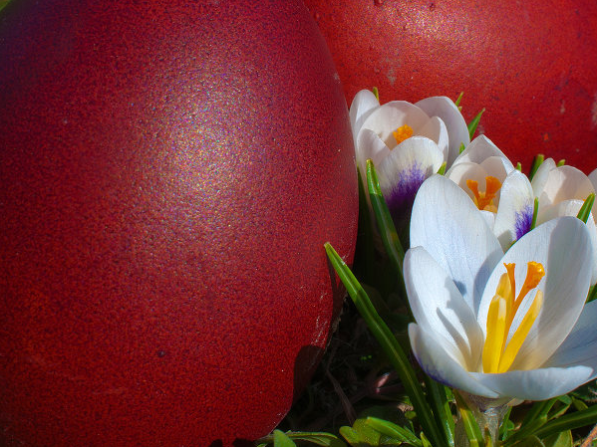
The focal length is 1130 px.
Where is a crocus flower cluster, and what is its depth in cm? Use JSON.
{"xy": [504, 260], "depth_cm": 11.3}
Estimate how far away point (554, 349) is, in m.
0.112
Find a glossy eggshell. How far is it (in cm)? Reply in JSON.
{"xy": [129, 216], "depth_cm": 10.6}
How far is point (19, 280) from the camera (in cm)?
10.7
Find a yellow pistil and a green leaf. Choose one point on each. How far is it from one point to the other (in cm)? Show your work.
Yellow pistil: at (506, 315), depth ≈ 11.0 cm
Green leaf: at (397, 362), depth ≈ 11.7 cm
Offset in the image plane ≈ 1.2 cm
Depth offset = 11.7 - 11.0 = 0.7 cm
Straight-line distance = √(offset in the image plane² + depth offset²) = √(1.2² + 0.7²) = 1.4 cm
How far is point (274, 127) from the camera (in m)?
0.112
